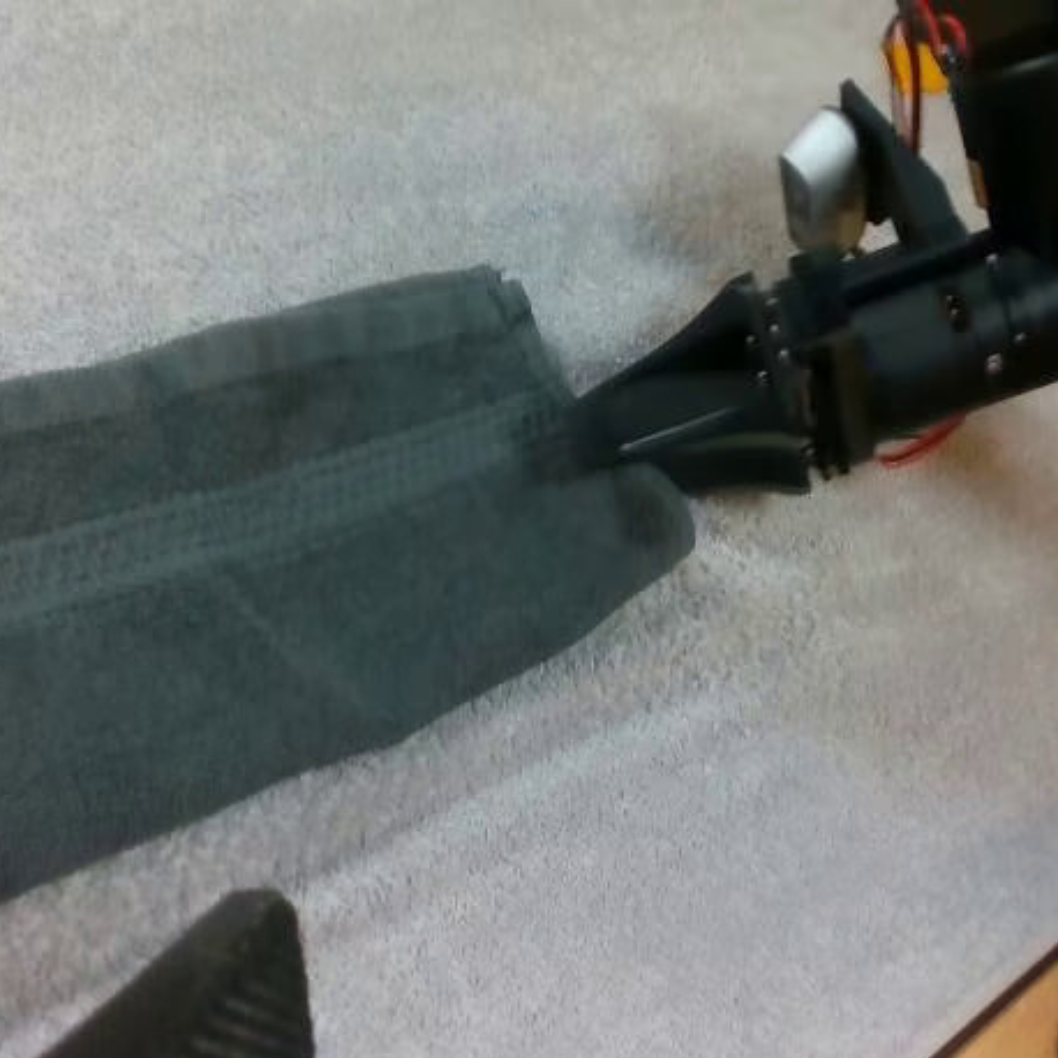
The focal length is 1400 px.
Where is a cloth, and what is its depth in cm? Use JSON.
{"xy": [192, 571], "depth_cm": 41.2}
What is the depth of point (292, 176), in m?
0.48
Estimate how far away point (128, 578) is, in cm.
40.2
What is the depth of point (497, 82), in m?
0.55
